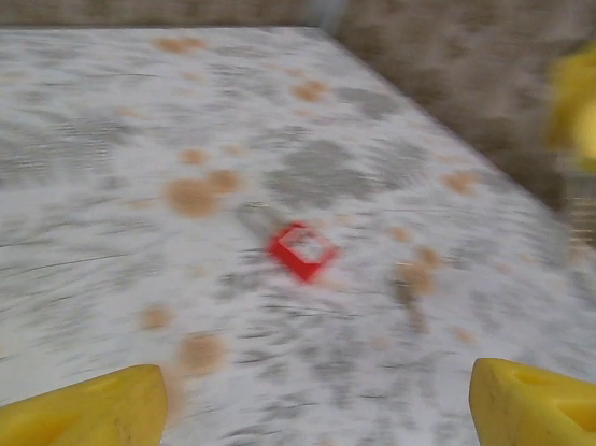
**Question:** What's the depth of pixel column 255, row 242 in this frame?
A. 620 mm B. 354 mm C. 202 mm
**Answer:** B. 354 mm

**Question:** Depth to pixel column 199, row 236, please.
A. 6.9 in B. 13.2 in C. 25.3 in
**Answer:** B. 13.2 in

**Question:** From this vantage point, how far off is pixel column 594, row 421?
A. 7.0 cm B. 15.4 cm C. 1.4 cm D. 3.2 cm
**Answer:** A. 7.0 cm

